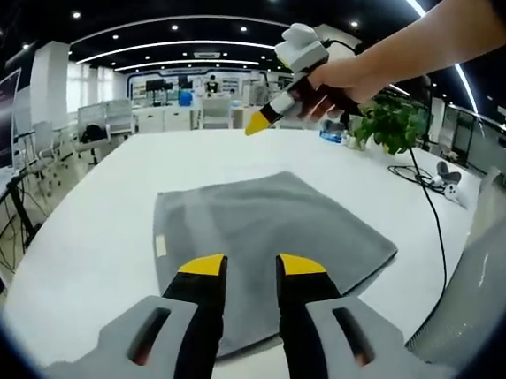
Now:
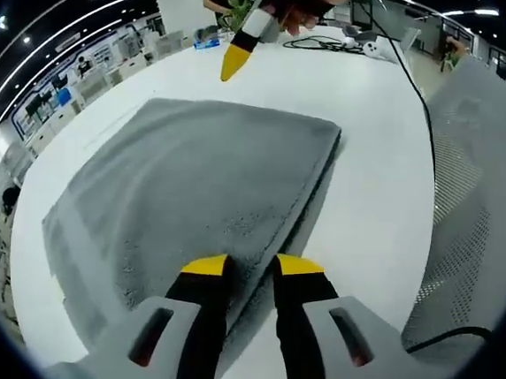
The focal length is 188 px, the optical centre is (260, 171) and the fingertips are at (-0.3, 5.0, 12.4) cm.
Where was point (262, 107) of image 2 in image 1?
[358, 218]
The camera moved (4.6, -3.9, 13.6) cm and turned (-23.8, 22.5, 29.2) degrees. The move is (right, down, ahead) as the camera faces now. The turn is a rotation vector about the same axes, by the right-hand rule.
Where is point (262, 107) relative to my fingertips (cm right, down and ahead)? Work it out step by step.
In image 1: (358, 218)
Lens distortion: too large to triangulate
Depth by eye ≈ 26.2 cm
Right of the camera ≈ 0.2 cm
Down from the camera ≈ -9.3 cm
From the fingertips = (right, down, depth) − fingertips = (0.2, -9.3, 26.2) − (-0.3, 5.0, 12.4) = (0.5, -14.3, 13.8) cm
If I closed now, would that point be between the fingertips? no
